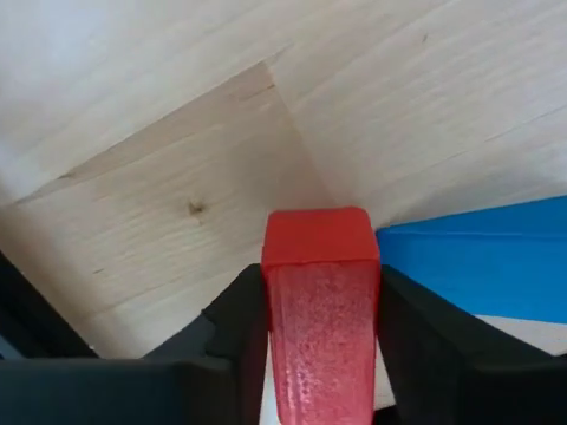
Of the surface at (x=346, y=366) and the surface at (x=216, y=287), is the latter farther from the camera? Return a boolean. True
I wonder if the surface at (x=183, y=308) is further away from the camera than the surface at (x=408, y=239). Return a boolean. True
How far does the camera sit from the surface at (x=487, y=293)? 11.6 centimetres
quick q: the surface at (x=461, y=109) under 5 centimetres from the cam? Return a boolean. False
